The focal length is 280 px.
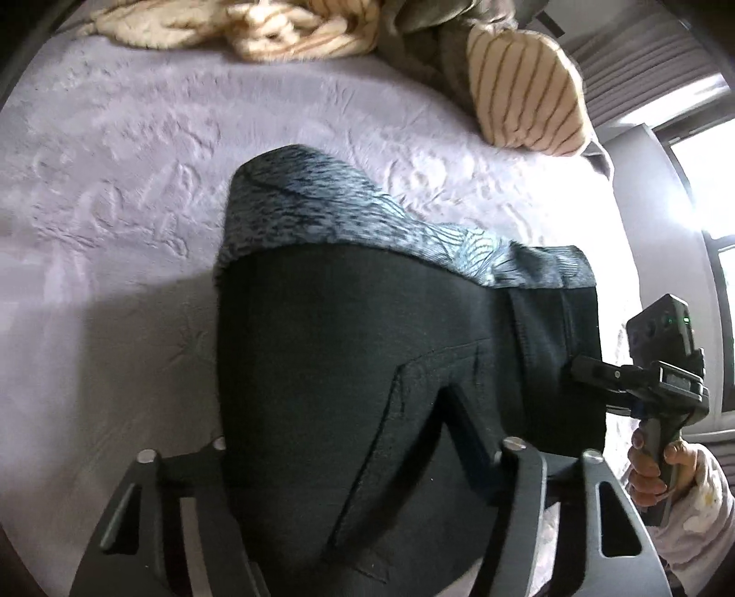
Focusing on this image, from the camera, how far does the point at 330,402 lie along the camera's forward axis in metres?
0.087

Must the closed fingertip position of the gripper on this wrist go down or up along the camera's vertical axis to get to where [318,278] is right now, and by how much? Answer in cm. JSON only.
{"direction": "up", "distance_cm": 4.6}

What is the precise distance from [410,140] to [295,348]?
20.3cm

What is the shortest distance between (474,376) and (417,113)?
245 millimetres

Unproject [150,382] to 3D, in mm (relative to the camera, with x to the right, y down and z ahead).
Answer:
(-109, 35, 106)

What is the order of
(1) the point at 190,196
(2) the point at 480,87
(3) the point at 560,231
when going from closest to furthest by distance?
(1) the point at 190,196 < (2) the point at 480,87 < (3) the point at 560,231

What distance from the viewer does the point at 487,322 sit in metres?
0.145

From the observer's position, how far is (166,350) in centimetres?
11.4

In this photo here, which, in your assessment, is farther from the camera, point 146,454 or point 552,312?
point 552,312

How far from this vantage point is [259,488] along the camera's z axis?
70mm

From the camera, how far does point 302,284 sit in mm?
92

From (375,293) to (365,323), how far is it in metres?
0.012

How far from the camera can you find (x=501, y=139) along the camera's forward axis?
269 millimetres

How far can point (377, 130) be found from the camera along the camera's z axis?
0.636ft

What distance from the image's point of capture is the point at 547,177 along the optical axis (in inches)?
12.41

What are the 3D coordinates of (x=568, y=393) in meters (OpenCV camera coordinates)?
(0.136, 0.055, 0.154)

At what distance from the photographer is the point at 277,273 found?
0.092m

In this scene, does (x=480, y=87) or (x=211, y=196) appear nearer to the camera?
(x=211, y=196)

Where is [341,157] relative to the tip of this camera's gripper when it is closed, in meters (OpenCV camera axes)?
(-0.019, -0.141, 0.042)

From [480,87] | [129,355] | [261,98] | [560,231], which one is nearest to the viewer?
[129,355]

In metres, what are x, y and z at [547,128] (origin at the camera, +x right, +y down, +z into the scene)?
(0.204, -0.213, 0.228)

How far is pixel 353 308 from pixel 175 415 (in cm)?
10.5

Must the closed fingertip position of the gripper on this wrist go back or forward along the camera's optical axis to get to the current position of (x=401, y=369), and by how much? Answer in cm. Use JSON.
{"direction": "back", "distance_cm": 2.6}

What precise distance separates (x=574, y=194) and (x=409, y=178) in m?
0.361

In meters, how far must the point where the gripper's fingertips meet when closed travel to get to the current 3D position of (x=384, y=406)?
0.034

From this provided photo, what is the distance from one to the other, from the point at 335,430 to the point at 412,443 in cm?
3.3
